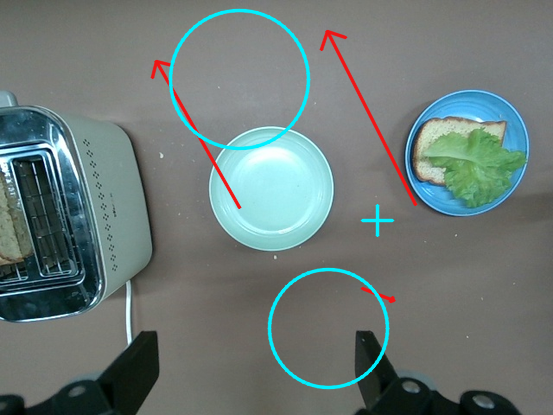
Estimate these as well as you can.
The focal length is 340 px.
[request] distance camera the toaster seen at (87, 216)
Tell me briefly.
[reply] I'd estimate 38.3 cm.
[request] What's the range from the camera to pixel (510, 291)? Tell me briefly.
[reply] I'd estimate 59.0 cm.
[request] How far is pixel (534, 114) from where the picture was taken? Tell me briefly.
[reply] 54.5 cm.
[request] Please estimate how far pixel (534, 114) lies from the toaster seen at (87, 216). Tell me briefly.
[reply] About 68.0 cm.
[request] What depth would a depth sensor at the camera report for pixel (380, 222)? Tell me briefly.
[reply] Roughly 56.9 cm from the viewpoint.
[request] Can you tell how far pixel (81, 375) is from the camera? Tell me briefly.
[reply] That's 60.7 cm.
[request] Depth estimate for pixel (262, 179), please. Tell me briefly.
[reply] 54.9 cm from the camera.
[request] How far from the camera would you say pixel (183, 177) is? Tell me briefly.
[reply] Somewhere near 55.4 cm.
